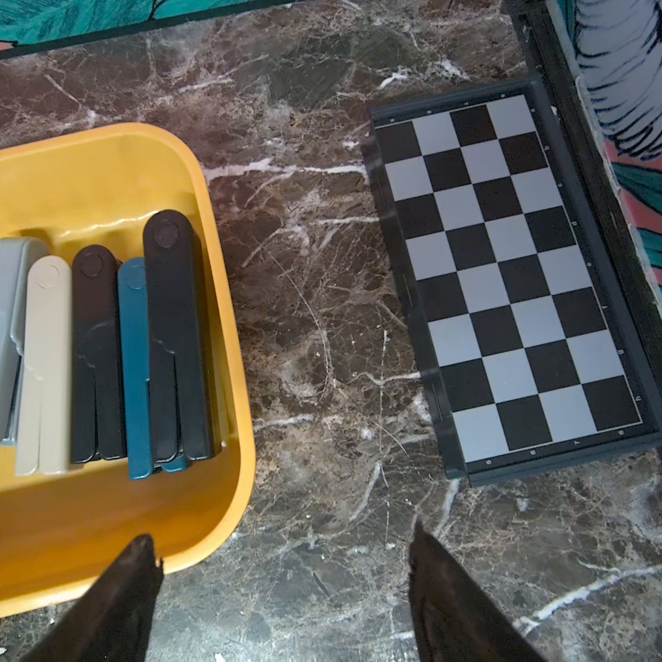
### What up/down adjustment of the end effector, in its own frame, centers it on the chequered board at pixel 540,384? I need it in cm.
Down 4.0 cm.

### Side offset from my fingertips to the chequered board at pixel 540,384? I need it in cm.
Right 16.2 cm.

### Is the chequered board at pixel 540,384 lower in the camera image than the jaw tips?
No.

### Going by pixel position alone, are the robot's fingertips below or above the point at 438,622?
Above.

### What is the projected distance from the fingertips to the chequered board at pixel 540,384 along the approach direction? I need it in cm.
13.6 cm.

